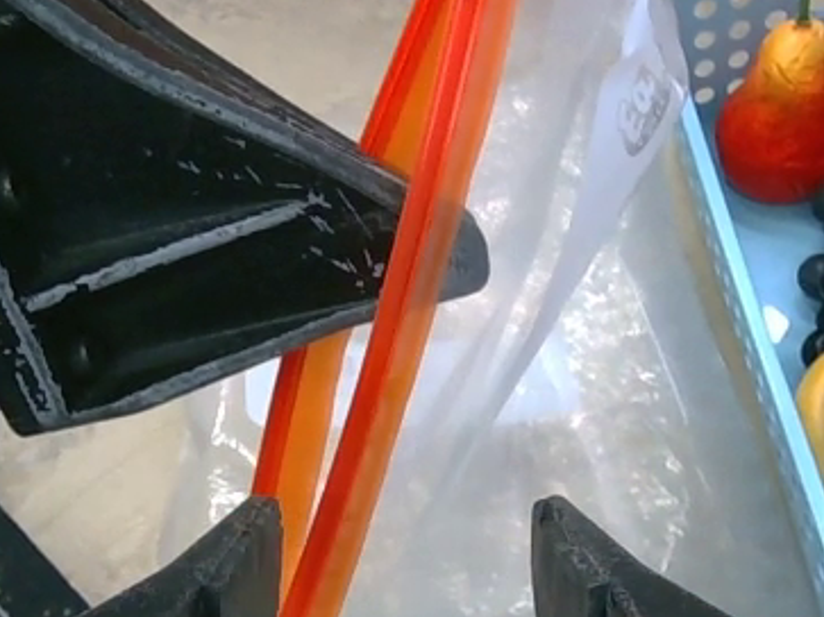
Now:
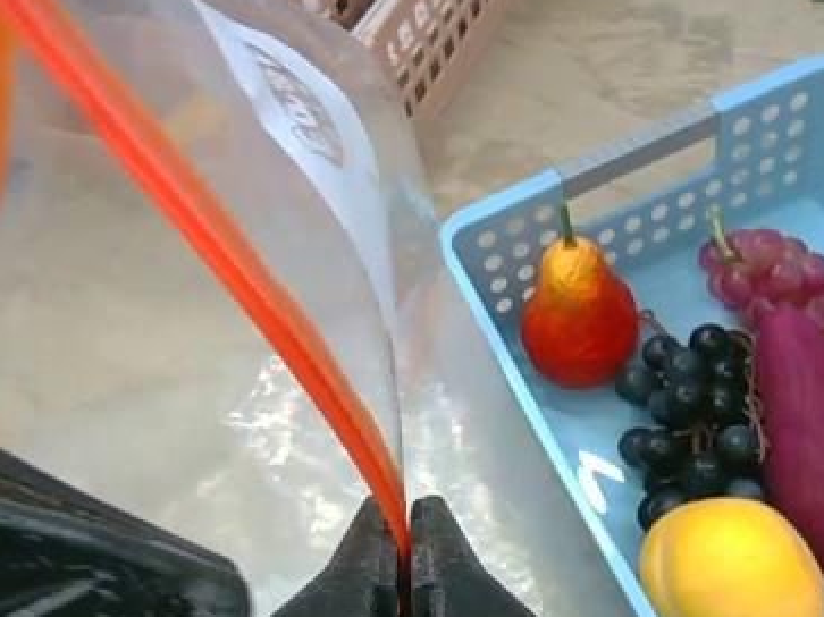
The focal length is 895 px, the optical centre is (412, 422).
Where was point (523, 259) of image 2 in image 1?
[739, 42]
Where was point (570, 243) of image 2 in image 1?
[803, 24]
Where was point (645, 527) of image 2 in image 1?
[809, 359]
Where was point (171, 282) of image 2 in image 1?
[345, 22]
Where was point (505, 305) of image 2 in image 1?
[705, 95]
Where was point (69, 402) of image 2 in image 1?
hidden
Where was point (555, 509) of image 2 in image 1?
[712, 324]
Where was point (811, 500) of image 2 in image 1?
out of view
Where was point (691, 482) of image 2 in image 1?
out of view
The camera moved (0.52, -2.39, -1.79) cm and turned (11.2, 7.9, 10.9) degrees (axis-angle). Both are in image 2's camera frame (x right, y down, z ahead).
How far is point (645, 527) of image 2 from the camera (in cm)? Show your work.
Match in image 1: (809, 359)
Lens distortion: small
Corrected for the turn = (809, 359) rotated by (-11.2, -7.9, -10.9) degrees = (667, 473)
Disparity in y = 473 − 527 = -54 px
Pixels from centre = 473 − 422 = 51 px
Depth = (focal length × move down − pixels from centre × move ahead) / disparity = (895 × (-2.39) − 51 × (-1.79)) / (-54) = (-2139.05 − (-91.29)) / (-54) = -2047.76 / (-54) = 37.9 cm
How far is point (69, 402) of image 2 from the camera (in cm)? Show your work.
Match in image 1: hidden, so can't triangulate
Estimated depth ≈ 52.1 cm
